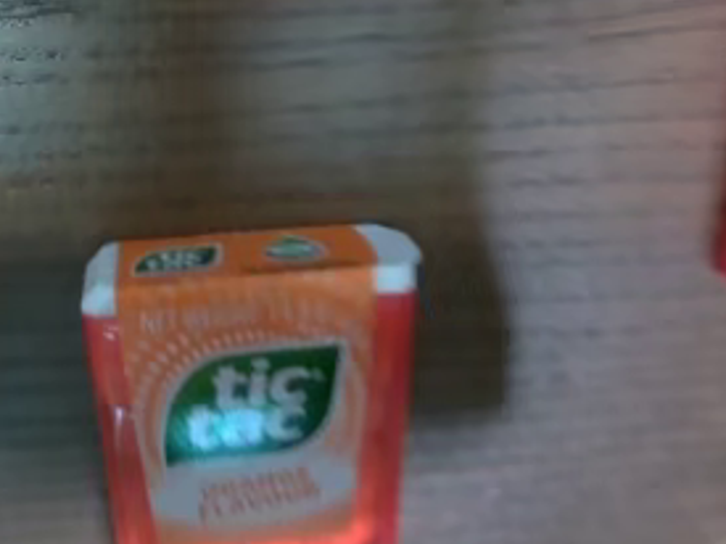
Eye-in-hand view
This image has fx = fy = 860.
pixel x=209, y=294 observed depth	9 cm
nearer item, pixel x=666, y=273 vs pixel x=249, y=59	pixel x=249, y=59
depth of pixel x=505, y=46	11 cm
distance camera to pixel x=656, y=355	13 cm
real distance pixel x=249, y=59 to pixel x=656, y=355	7 cm
